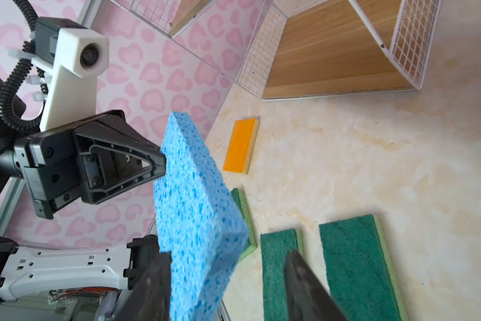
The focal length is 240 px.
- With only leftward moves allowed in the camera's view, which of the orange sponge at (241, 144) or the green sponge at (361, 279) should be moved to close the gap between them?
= the green sponge
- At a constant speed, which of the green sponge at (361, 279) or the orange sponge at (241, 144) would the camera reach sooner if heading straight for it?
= the green sponge
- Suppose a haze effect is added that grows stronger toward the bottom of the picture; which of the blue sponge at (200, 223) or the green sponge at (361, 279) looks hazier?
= the green sponge
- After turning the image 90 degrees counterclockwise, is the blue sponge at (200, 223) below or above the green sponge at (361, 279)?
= below
